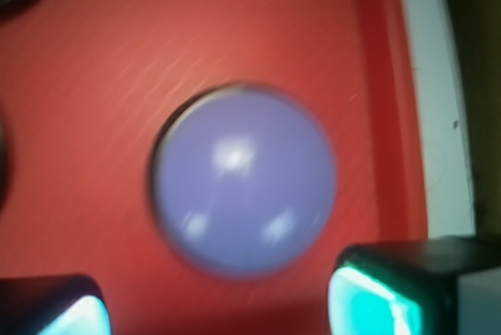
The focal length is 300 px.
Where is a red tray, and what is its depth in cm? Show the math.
Position in the image: (85, 73)
Edge pixels: (10, 171), (421, 171)
Span in pixels = 421 − 10 = 411 px
True span ≈ 20.1 cm
Distance = focal length × true span ÷ span in pixels = 300 × 20.1 ÷ 411 = 14.7 cm
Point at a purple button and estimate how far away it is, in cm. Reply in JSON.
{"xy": [244, 178], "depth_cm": 11.5}
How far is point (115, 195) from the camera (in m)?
0.147
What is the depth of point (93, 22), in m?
0.144
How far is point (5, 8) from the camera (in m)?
0.139
